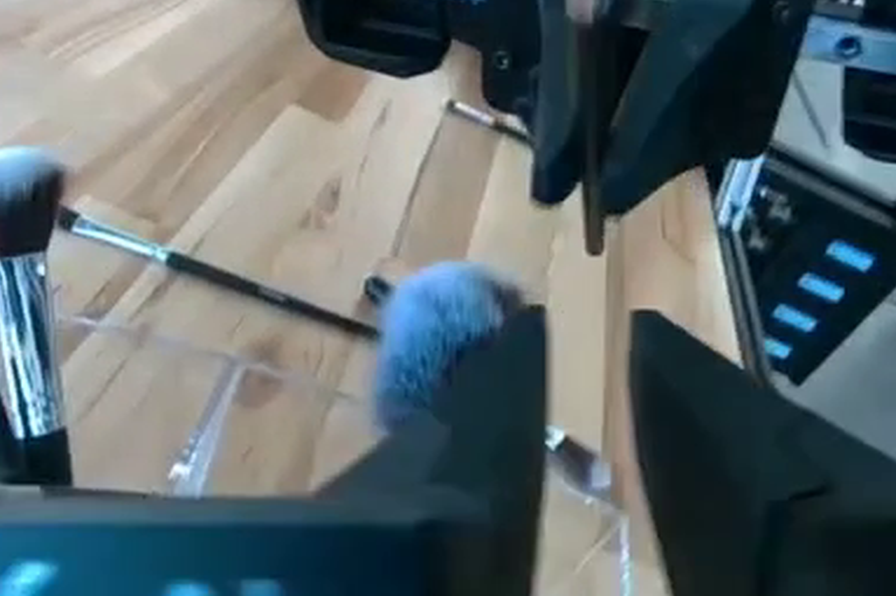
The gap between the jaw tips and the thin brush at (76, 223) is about 0.30 m.
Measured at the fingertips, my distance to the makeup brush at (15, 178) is 0.16 m.
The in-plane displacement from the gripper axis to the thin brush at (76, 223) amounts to 0.21 m to the left and 0.06 m down.
